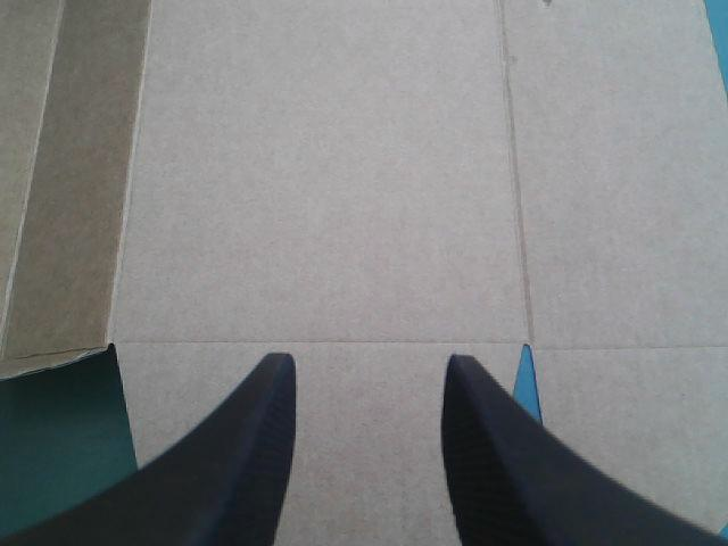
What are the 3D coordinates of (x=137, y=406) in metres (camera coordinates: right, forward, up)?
(-0.100, 0.250, -0.071)

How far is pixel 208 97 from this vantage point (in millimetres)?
308

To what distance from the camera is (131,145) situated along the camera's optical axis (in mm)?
280

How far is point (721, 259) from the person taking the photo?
249 mm

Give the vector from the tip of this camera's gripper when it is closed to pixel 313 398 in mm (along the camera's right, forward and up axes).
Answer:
(-23, 127, -35)

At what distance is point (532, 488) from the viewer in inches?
2.85

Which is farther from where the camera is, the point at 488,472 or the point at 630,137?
the point at 630,137

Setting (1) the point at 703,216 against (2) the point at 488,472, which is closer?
(2) the point at 488,472

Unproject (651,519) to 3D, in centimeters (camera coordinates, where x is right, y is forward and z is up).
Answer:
(3.3, 6.6, -3.2)

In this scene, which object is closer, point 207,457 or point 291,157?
point 207,457

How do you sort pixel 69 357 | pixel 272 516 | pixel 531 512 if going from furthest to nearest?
1. pixel 69 357
2. pixel 272 516
3. pixel 531 512

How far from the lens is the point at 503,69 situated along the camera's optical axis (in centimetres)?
29.2

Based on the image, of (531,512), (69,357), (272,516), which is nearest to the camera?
(531,512)

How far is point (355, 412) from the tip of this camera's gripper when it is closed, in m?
0.131

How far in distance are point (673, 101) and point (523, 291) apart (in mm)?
119

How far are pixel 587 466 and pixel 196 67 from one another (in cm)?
29.7

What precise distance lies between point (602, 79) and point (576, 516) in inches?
10.32

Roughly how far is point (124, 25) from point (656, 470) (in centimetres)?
34.1

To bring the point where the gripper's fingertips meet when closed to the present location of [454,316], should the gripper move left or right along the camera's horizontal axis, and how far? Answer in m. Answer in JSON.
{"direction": "right", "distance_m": 0.040}

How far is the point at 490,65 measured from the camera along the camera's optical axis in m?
0.294

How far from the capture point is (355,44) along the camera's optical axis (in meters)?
0.309

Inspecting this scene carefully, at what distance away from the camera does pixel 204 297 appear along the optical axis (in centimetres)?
26.8

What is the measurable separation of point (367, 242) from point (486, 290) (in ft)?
0.197

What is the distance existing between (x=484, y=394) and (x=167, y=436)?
188mm

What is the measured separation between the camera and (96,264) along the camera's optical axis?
0.272m

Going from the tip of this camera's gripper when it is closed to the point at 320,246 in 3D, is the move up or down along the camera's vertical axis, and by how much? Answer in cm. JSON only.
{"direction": "up", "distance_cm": 3.2}

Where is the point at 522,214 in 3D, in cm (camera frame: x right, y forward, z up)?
(7.6, 26.7, 1.5)
